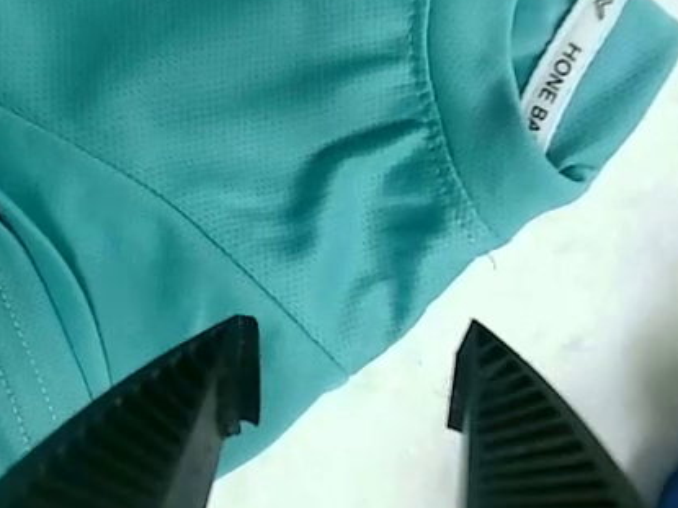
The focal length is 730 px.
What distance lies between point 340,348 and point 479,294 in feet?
0.138

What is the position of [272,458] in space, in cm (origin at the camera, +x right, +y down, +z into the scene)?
(-1.7, 5.2, 18.7)

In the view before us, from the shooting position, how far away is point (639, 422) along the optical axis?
0.700 feet

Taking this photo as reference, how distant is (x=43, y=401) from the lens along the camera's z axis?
168mm

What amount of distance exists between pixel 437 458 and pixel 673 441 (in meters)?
0.071

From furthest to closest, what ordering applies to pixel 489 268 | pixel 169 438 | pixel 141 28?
pixel 489 268, pixel 141 28, pixel 169 438

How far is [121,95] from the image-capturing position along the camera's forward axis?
0.534 ft

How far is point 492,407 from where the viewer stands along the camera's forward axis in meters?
0.107

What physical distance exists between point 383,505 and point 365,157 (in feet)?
0.303

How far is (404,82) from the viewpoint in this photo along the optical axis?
16.7 centimetres

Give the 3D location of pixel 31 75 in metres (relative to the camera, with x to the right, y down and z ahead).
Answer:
(-0.068, -0.039, 0.159)

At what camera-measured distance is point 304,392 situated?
18.2 cm

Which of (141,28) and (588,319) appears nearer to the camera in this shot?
(141,28)

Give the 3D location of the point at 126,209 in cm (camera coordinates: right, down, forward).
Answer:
(-4.9, -1.0, 16.6)

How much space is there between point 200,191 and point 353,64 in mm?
45

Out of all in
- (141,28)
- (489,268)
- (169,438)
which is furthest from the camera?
(489,268)

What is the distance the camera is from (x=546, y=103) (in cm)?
16.5

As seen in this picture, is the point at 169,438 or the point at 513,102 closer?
the point at 169,438

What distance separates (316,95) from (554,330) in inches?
3.65

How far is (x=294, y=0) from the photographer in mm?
164

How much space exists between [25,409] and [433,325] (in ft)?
0.334

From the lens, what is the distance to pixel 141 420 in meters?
0.102
